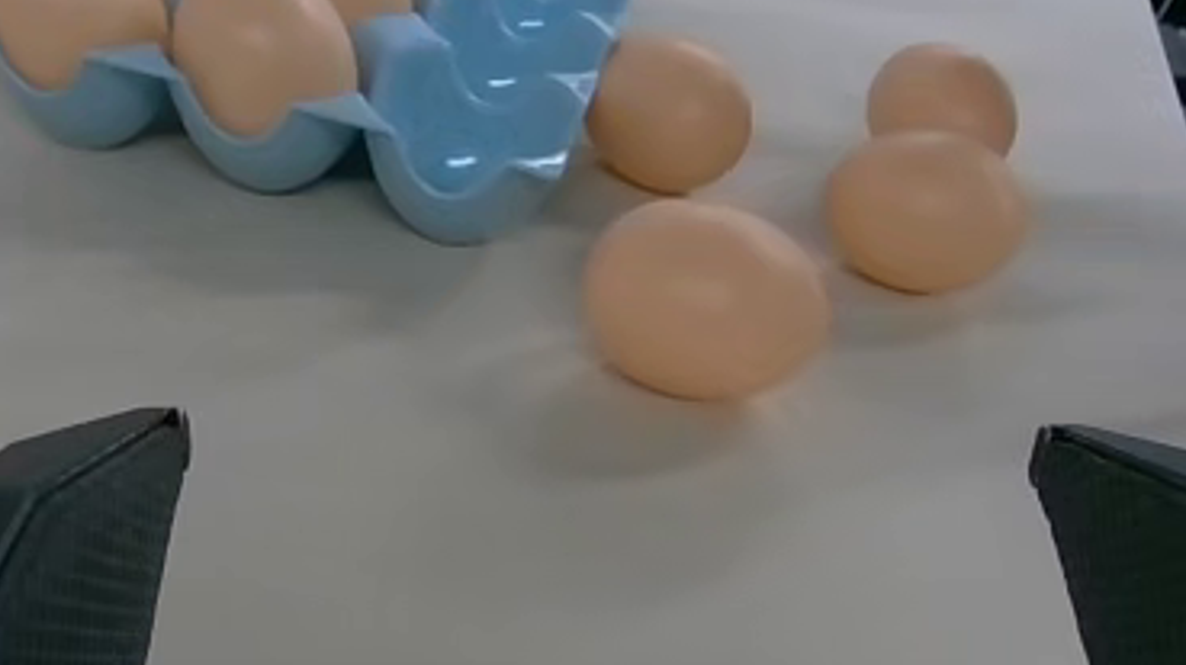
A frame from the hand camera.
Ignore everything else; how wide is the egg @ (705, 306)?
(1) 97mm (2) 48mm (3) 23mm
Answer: (2)
